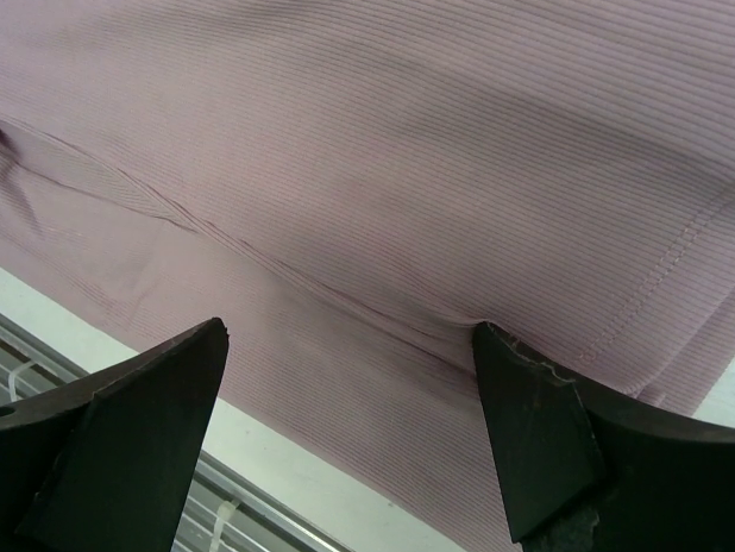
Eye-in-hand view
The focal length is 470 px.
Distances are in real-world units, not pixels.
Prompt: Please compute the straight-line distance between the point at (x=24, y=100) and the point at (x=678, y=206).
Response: 255 mm

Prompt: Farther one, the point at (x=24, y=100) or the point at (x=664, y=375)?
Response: the point at (x=24, y=100)

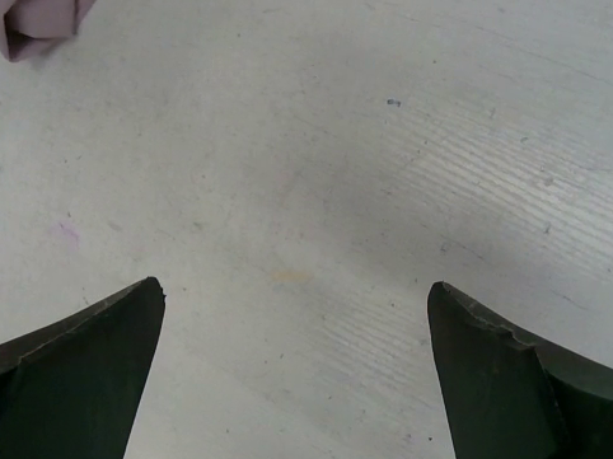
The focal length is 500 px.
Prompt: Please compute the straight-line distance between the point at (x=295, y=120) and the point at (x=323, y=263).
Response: 79 mm

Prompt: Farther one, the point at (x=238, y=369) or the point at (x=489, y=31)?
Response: the point at (x=238, y=369)

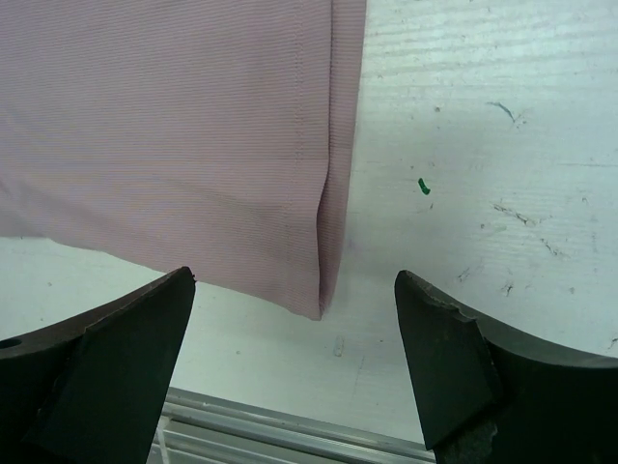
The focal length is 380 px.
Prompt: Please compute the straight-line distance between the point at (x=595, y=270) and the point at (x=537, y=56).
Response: 95 mm

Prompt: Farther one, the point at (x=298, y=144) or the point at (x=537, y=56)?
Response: the point at (x=298, y=144)

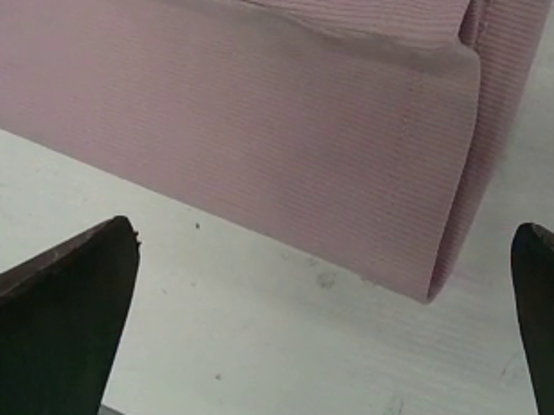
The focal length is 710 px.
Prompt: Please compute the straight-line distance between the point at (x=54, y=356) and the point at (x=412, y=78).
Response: 116 mm

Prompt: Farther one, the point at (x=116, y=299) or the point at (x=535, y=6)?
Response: the point at (x=535, y=6)

